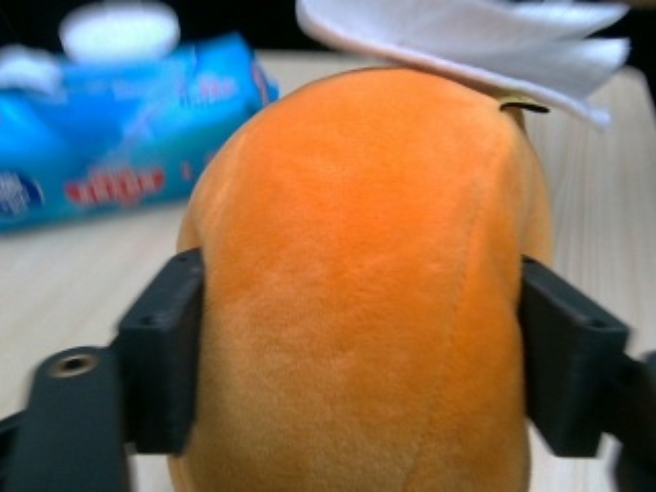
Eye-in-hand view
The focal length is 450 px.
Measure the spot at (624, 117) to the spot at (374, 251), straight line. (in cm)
34.0 cm
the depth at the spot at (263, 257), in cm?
7.9 cm
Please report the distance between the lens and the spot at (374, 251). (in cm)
7.5 cm
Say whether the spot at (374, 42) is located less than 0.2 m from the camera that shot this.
yes
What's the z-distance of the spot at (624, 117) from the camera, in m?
0.329 m
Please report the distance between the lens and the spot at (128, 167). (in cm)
26.3 cm
